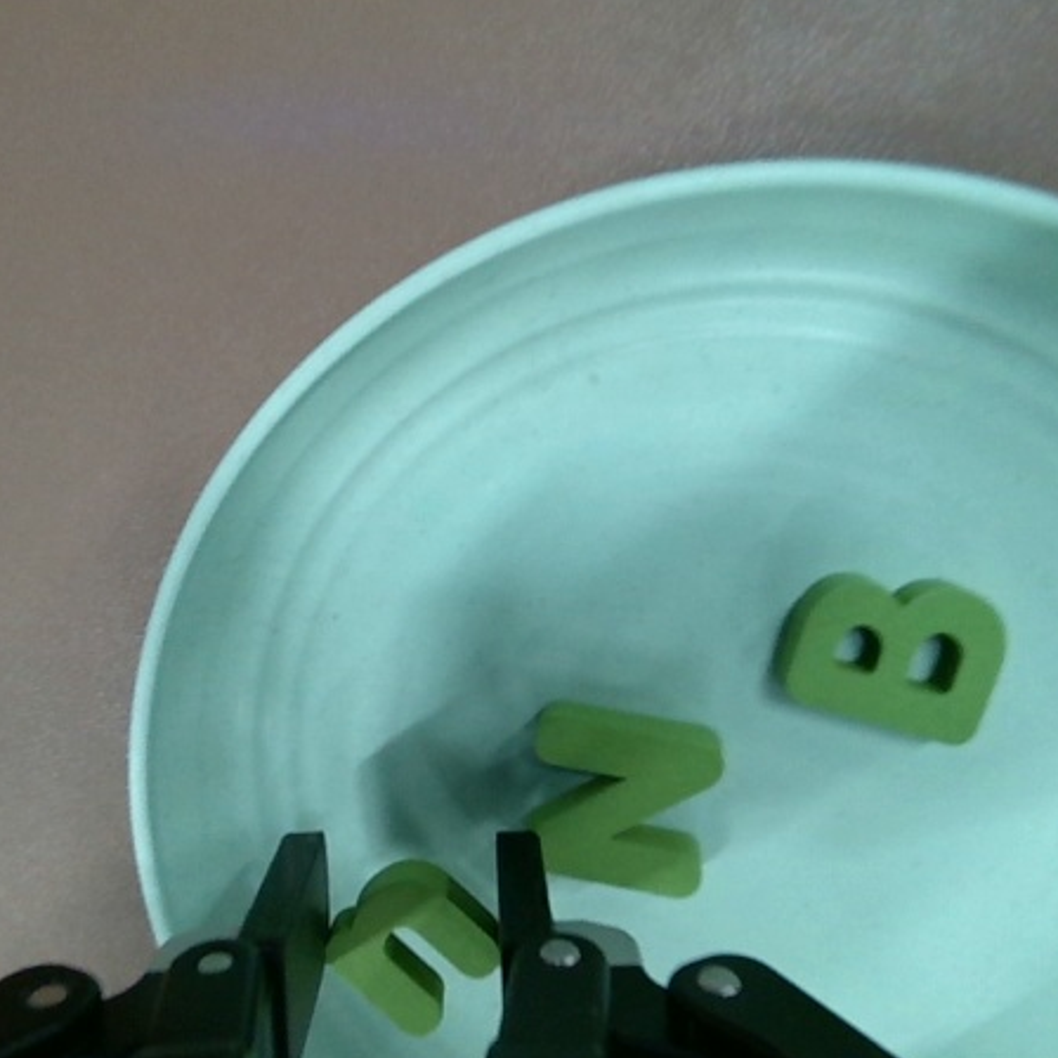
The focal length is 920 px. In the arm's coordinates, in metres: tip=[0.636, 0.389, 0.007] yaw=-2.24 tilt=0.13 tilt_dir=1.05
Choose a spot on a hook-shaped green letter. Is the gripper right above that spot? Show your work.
Hook-shaped green letter: pixel (397, 988)
Where the gripper would land: (411, 876)
Error right in the picture ≈ -0.001 m
Error up in the picture ≈ -0.015 m
Picture right, in the arm's axes = (cos(yaw), sin(yaw)) = (cos(-2.24), sin(-2.24)) = (-0.620, -0.784)
Picture up, in the arm's axes = (-sin(yaw), cos(yaw)) = (0.784, -0.620)
Move = error right × picture right + error up × picture up = -0.001 × (-0.620, -0.784) + (-0.015) × (0.784, -0.620) = (-0.011, 0.010) m
New position = tip + move = (0.636, 0.389) + (-0.011, 0.010) = (0.625, 0.399) m
Length of the move = √((-0.011)² + 0.010²) = 0.015 m
Lined up (within 0.02 m)? 0.015 < 0.02, so yes
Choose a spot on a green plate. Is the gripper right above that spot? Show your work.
Green plate: pixel (183, 660)
Where the gripper would land: (411, 876)
Error right in the picture ≈ -0.039 m
Error up in the picture ≈ 0.040 m
Picture right, in the arm's axes = (cos(yaw), sin(yaw)) = (cos(-2.24), sin(-2.24)) = (-0.620, -0.784)
Picture up, in the arm's axes = (-sin(yaw), cos(yaw)) = (0.784, -0.620)
Move = error right × picture right + error up × picture up = -0.039 × (-0.620, -0.784) + 0.040 × (0.784, -0.620) = (0.056, 0.006) m
New position = tip + move = (0.636, 0.389) + (0.056, 0.006) = (0.692, 0.395) m
Length of the move = √(0.056² + 0.006²) = 0.056 m
Lined up (within 0.02 m)? 0.056 ≥ 0.02, so no
